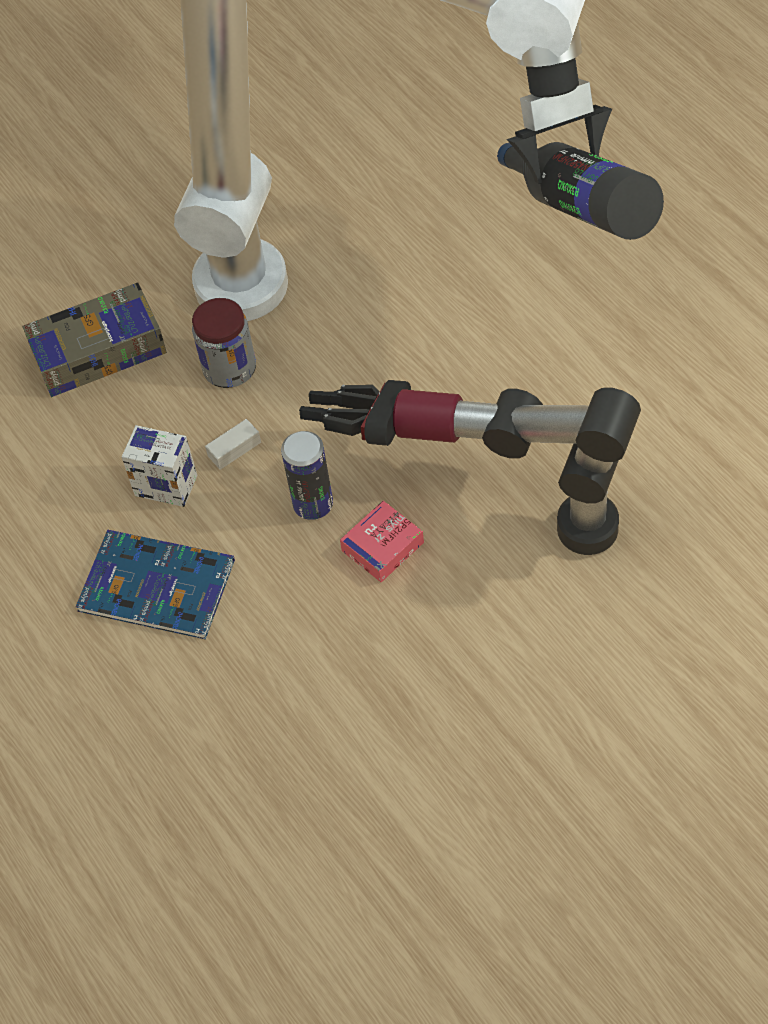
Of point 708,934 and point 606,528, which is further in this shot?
point 606,528

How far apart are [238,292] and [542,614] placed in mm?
644

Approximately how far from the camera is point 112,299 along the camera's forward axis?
100.87 inches

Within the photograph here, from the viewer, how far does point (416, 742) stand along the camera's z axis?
223.4 cm

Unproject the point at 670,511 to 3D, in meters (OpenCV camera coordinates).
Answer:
(0.366, -0.001, 2.381)

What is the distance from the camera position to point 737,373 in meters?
2.488

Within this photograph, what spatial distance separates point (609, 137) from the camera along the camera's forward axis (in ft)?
8.956

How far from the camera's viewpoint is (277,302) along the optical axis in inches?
102.27

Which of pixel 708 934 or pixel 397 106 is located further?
pixel 397 106

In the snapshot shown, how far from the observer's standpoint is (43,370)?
2505mm

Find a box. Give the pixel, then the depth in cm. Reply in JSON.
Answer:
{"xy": [382, 541], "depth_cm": 235.4}

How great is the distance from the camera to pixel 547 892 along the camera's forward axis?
2122 mm

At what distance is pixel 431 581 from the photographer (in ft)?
7.715

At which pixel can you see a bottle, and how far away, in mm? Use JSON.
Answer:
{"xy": [591, 188], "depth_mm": 2132}

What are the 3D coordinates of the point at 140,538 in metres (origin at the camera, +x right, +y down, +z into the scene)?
(-0.314, 0.034, 2.404)

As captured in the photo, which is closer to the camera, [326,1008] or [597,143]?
[326,1008]

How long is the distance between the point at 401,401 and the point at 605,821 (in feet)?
1.866

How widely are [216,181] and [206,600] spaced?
0.536m

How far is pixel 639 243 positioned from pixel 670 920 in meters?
0.988
